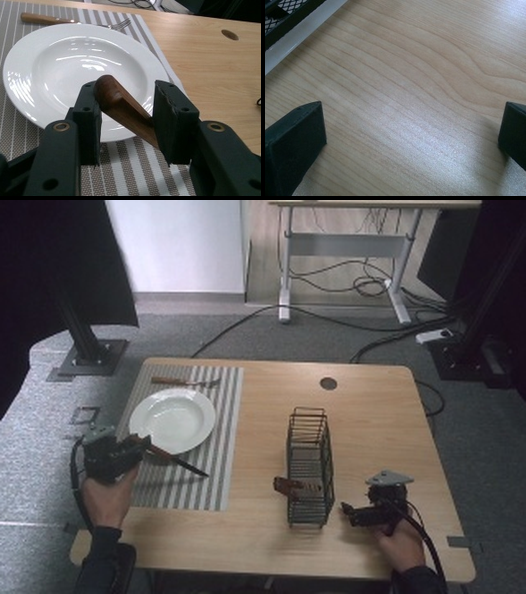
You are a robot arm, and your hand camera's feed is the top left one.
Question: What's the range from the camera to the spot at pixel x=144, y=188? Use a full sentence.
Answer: From the viewpoint of this photo, the spot at pixel x=144, y=188 is 8.1in away.

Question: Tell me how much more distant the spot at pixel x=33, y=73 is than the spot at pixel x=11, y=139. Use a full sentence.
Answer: The depth offset of the spot at pixel x=33, y=73 relative to the spot at pixel x=11, y=139 is 1.3in.

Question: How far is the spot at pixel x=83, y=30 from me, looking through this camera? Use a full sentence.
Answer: The estimated depth of the spot at pixel x=83, y=30 from the camera is 12.0in.

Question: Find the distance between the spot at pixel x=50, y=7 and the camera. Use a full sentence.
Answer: The distance between the camera and the spot at pixel x=50, y=7 comes out to 15.2in.

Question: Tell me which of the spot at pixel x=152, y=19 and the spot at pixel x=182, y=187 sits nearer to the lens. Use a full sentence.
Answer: In the depth comparison of the spot at pixel x=152, y=19 and the spot at pixel x=182, y=187, the closer one is the spot at pixel x=182, y=187.

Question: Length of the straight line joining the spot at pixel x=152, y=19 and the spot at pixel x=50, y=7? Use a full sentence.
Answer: From the spot at pixel x=152, y=19 to the spot at pixel x=50, y=7 it is 9.2in.

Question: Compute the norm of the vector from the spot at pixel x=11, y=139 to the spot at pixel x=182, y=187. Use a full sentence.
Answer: The spot at pixel x=182, y=187 lies at a distance from the spot at pixel x=11, y=139 of about 7.7in.

